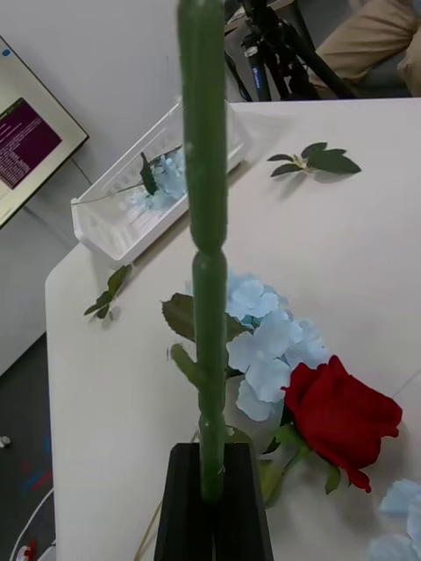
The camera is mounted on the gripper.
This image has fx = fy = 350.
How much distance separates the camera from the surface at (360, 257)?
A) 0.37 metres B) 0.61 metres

A

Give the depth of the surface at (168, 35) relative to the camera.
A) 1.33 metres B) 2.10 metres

B

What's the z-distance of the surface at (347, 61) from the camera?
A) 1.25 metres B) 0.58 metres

A

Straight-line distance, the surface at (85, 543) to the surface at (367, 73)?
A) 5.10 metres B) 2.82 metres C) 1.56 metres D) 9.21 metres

C

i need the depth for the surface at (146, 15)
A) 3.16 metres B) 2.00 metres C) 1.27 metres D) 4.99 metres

B

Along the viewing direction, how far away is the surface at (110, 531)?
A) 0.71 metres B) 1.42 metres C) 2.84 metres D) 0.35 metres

D

